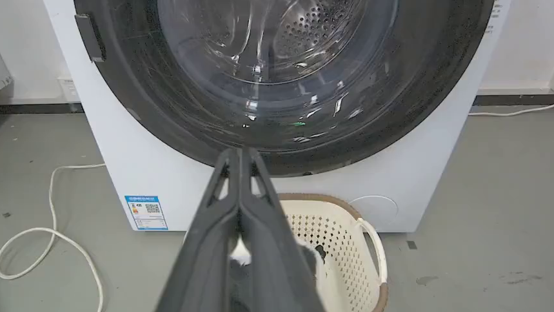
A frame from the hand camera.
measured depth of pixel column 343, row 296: 57.4 cm
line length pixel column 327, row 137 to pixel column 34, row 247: 69.6 cm
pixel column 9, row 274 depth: 61.8 cm
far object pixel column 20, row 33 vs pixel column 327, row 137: pixel column 20, row 33
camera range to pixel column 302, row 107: 49.5 cm
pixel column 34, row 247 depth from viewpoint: 66.8 cm
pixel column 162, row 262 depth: 64.8 cm
